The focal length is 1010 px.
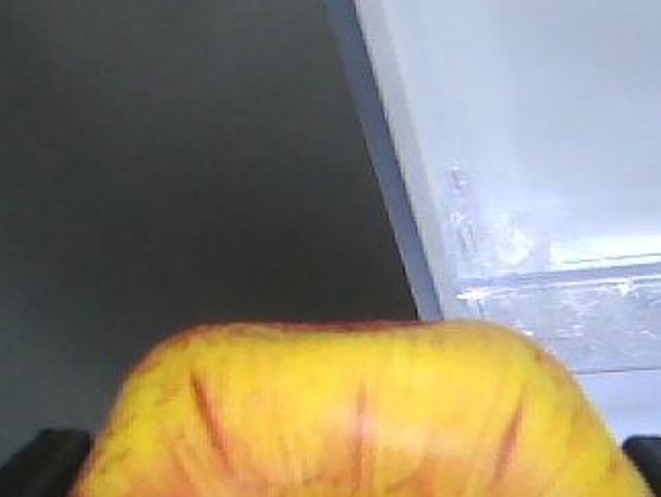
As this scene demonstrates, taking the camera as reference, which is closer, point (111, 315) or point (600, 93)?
point (600, 93)

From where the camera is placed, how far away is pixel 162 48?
2.238 meters

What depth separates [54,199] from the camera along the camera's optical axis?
1909 mm

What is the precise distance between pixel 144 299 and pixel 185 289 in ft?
0.239

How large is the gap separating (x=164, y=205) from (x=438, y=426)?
5.988ft

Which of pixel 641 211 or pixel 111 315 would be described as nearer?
pixel 641 211

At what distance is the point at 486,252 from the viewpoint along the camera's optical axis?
526 millimetres

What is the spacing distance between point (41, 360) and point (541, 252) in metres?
1.245

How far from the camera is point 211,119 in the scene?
2032 millimetres

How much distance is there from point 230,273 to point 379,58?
1.282m

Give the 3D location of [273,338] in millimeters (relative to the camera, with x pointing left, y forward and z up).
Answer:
(6, 100, -9)

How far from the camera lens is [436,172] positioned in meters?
0.498

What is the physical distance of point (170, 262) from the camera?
1770mm

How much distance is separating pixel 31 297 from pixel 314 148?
562mm

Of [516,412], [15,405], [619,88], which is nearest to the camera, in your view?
[516,412]

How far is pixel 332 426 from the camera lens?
0.091 metres

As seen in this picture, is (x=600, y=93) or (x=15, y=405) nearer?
(x=600, y=93)

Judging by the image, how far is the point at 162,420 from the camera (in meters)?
0.094

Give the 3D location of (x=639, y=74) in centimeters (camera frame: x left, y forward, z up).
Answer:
(-14.7, 48.0, 8.3)

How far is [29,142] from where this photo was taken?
206.4 centimetres

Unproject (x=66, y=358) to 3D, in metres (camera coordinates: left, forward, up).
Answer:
(0.414, 1.615, -0.175)

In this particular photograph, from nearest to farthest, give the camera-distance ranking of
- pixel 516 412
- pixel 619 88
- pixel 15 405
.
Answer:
pixel 516 412 < pixel 619 88 < pixel 15 405

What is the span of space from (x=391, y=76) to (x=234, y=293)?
1.245 metres
